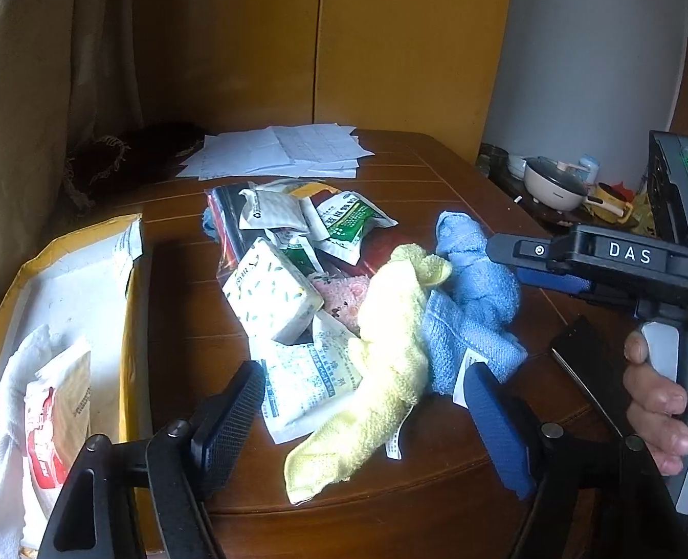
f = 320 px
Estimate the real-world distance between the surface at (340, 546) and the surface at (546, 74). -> In the real scene, the surface at (340, 546) and the surface at (546, 74) are separated by 177.0cm, point to point.
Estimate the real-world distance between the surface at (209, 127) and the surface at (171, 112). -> In the real scene, the surface at (209, 127) and the surface at (171, 112) are separated by 10.1cm, point to point.
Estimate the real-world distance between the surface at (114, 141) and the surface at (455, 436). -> In the real scene, the surface at (114, 141) and the surface at (455, 436) are separated by 63.0cm, point to point.
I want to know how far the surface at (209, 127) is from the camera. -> The surface at (209, 127) appears at a camera distance of 59.4cm.
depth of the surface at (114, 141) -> Along the camera's viewing axis, the surface at (114, 141) is 40.4cm out.
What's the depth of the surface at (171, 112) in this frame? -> The estimated depth of the surface at (171, 112) from the camera is 54.6cm.
